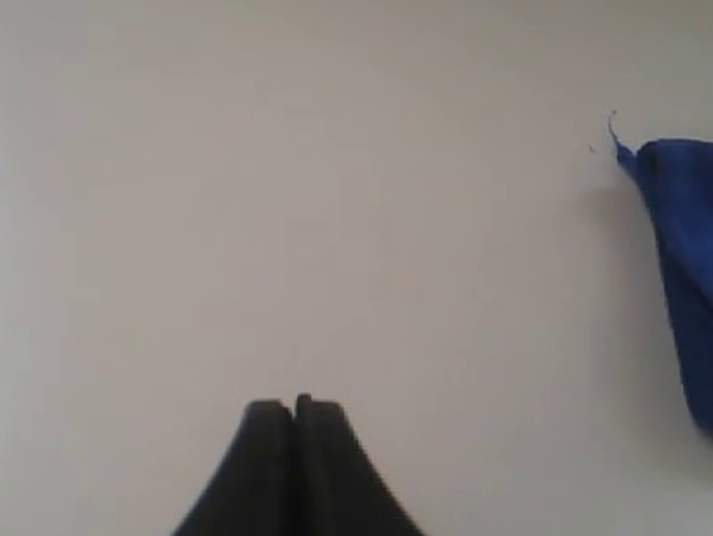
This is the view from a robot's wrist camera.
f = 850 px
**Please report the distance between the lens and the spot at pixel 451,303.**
Maybe 32.9 centimetres.

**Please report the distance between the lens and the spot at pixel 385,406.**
Maybe 29.0 centimetres.

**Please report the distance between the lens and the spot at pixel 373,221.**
Maybe 35.5 centimetres.

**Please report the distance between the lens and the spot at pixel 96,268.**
Maybe 31.0 centimetres.

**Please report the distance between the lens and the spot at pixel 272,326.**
Maybe 30.5 centimetres.

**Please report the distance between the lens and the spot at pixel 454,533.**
Maybe 26.2 centimetres.

